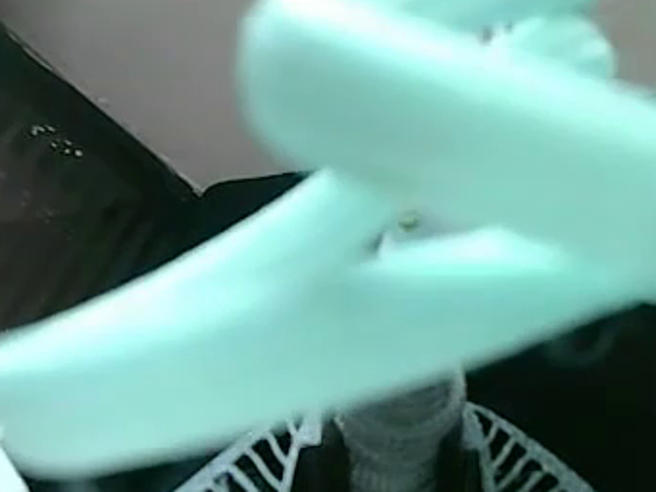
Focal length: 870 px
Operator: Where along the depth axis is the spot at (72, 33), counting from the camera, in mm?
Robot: 684 mm
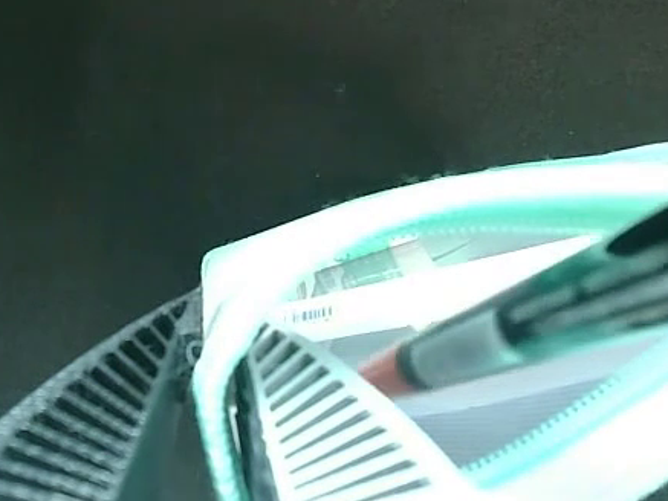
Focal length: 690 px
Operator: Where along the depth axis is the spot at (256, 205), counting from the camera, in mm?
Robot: 289 mm
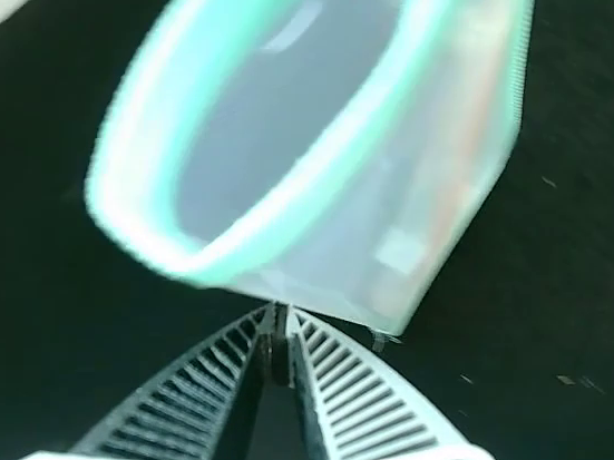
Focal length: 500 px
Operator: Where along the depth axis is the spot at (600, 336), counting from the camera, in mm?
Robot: 256 mm
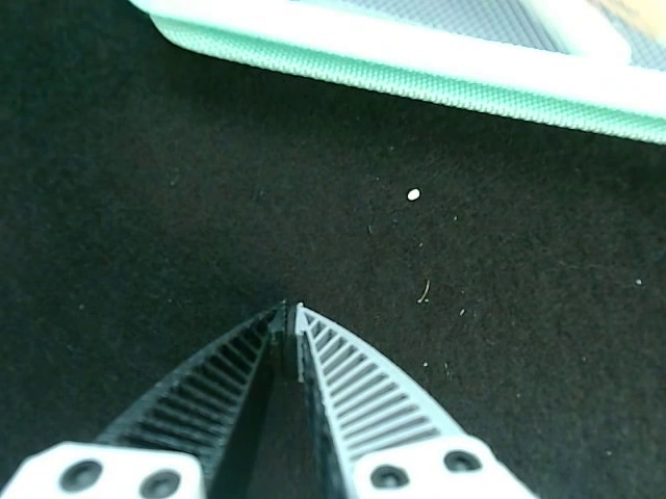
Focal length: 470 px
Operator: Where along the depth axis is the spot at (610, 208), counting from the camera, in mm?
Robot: 161 mm
